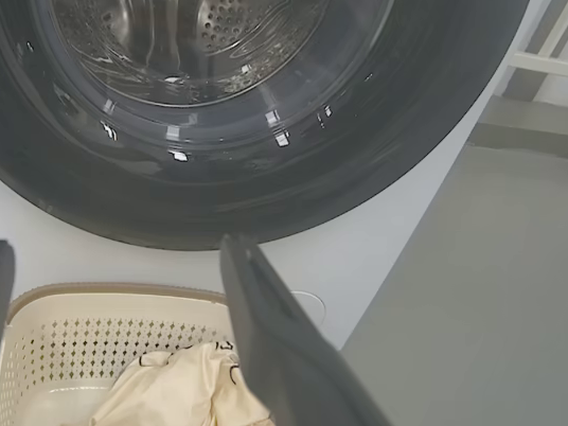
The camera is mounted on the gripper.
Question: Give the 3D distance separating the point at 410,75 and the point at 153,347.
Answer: approx. 38.6 cm

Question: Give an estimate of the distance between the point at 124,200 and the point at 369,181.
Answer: approx. 21.9 cm

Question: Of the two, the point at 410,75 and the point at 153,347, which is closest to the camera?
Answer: the point at 410,75

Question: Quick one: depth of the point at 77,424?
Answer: approx. 53.8 cm

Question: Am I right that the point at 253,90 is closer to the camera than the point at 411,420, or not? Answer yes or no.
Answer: yes

